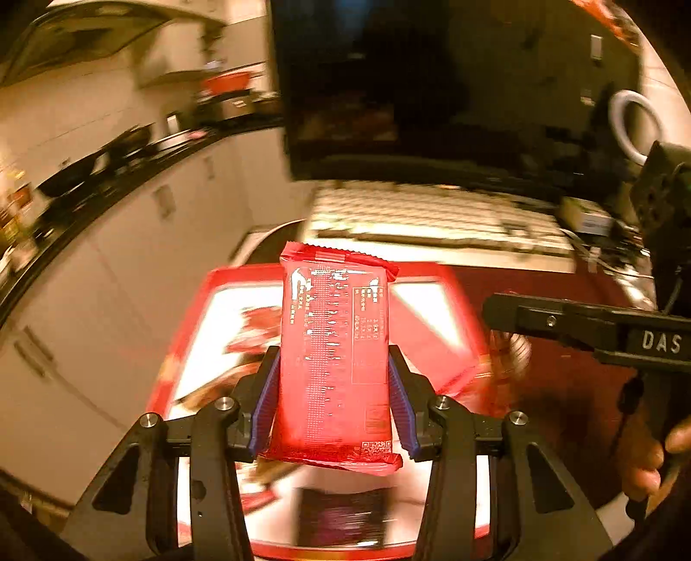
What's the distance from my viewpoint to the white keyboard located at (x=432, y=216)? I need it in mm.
352 mm
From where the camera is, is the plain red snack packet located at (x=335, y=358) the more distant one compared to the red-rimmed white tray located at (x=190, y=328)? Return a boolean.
false
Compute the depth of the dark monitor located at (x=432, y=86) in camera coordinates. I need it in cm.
28.5 cm
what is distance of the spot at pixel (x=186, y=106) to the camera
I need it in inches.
55.4 in
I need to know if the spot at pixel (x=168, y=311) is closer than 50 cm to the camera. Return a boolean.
false
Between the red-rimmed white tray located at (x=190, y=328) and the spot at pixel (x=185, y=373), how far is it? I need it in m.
0.045 m
